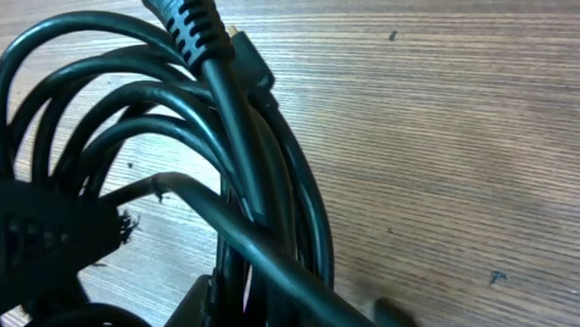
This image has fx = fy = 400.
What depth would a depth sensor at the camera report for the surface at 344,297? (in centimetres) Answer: 22.9 cm
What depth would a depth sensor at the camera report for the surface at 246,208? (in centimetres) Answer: 8.7 cm
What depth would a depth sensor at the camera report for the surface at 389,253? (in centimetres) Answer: 22.3 cm
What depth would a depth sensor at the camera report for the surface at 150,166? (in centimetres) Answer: 29.0 cm
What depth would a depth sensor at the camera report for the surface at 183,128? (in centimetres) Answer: 10.3 cm
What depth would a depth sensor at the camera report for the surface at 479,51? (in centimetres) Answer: 21.8 cm
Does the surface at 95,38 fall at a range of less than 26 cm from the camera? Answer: no
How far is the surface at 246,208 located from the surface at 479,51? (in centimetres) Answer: 18.5 cm
